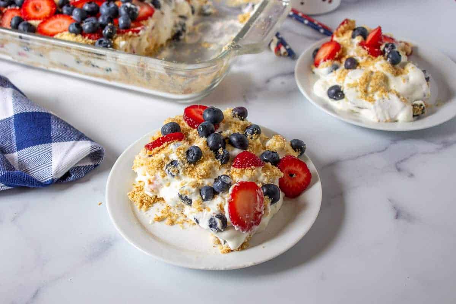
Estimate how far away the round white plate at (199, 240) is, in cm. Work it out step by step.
Edges: (105, 187), (315, 220)
Actual size ≈ 15.2 cm
Size in pixels = √((315 − 105)² + (220 − 187)²) = 213 px
Focal length ≈ 610 px
Depth = focal length × actual size / size in pixels = 610 × 15.2 / 213 = 43.5 cm
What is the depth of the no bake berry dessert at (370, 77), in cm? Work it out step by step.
Edges: (313, 73), (428, 74)
Actual size ≈ 10.2 cm
Size in pixels = √((428 − 313)² + (74 − 73)²) = 115 px
Depth = focal length × actual size / size in pixels = 610 × 10.2 / 115 = 54.1 cm
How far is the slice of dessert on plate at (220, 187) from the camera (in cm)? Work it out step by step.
Edges: (149, 138), (277, 212)
Actual size ≈ 10.7 cm
Size in pixels = √((277 − 149)² + (212 − 138)²) = 148 px
Depth = focal length × actual size / size in pixels = 610 × 10.7 / 148 = 44.1 cm
